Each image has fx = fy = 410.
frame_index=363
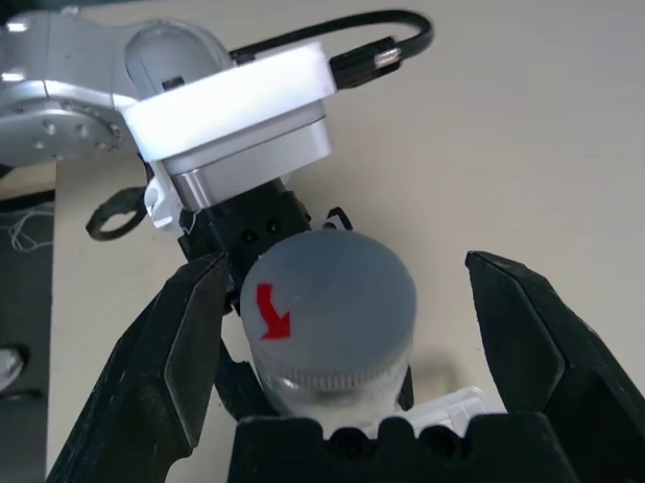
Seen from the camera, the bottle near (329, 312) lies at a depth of 105 mm.
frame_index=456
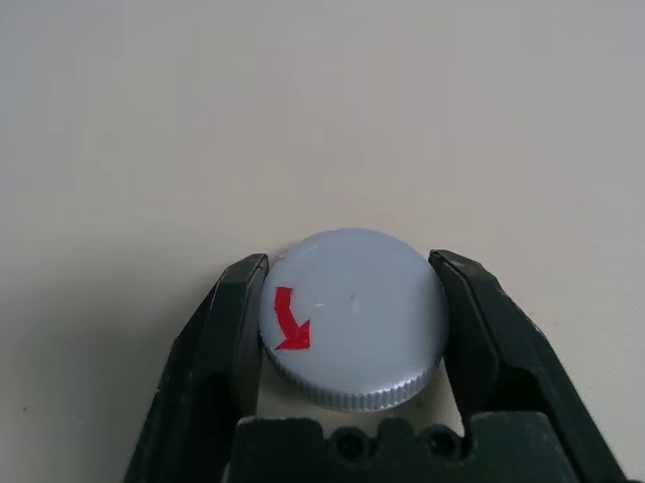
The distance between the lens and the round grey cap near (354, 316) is 101 mm.
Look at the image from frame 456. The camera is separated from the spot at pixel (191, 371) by 78 mm.
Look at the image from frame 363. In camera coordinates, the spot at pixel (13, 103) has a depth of 145 mm.
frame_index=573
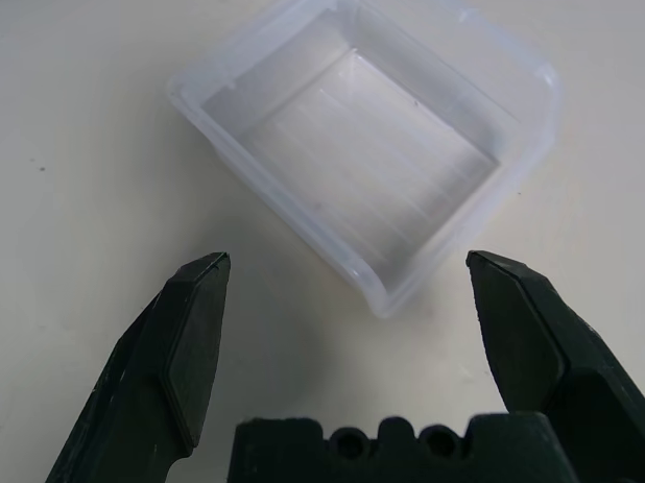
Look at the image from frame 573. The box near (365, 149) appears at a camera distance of 181 mm.
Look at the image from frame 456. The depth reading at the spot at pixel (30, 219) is 146 mm.
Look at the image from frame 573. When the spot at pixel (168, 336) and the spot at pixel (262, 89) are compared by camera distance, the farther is the spot at pixel (262, 89).
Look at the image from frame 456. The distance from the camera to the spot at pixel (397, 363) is 96 mm.
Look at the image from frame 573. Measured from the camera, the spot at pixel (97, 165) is 178 mm away.
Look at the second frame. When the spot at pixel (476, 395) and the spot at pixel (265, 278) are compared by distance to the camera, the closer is the spot at pixel (476, 395).
